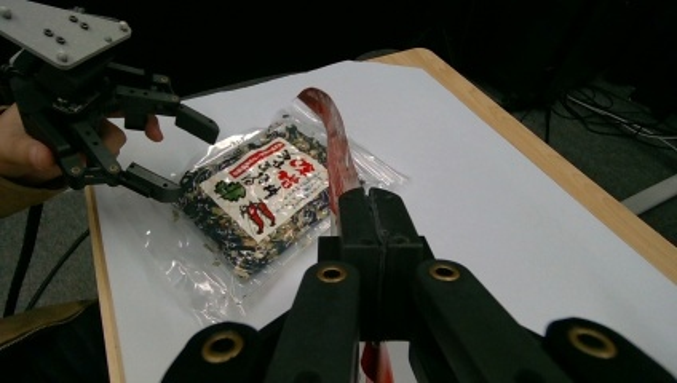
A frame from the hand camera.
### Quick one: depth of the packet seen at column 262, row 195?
Roughly 14.8 in.

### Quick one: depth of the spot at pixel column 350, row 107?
Roughly 19.7 in.

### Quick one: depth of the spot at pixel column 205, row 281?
Roughly 12.7 in.

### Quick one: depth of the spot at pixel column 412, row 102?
Roughly 20.4 in.

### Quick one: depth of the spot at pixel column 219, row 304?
Roughly 12.3 in.

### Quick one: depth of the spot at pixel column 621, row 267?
Roughly 14.5 in.

